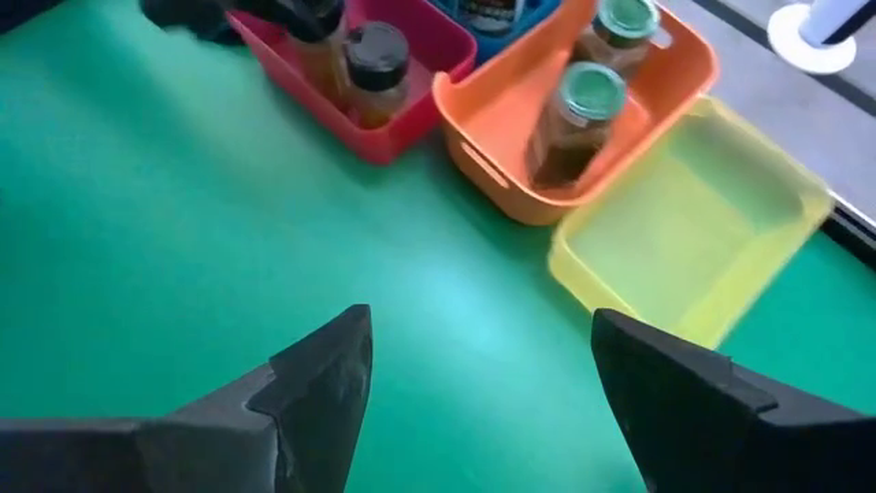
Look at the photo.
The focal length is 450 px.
The cap at x=375, y=45 — how much sideways and how much up or down to line up?
(A) 0.057 m to the right / 0.079 m up (B) 0.057 m to the right / 0.079 m down (C) 0.057 m to the left / 0.079 m down (D) 0.057 m to the left / 0.079 m up
Answer:
D
The orange tray at x=490, y=103 — how much sideways and how much up or down to line up?
(A) 0.032 m to the right / 0.037 m down (B) 0.032 m to the right / 0.037 m up (C) 0.032 m to the left / 0.037 m down (D) 0.032 m to the left / 0.037 m up
Answer:
B
how much to nudge the hand left or right for the yellow tray at x=671, y=252
(A) 0.179 m to the left (B) 0.179 m to the right
Answer:
B
The cap at x=375, y=45: how far in front of the fingers, along the direction the hand points?
(A) 0.372 m (B) 0.236 m
Answer:
B
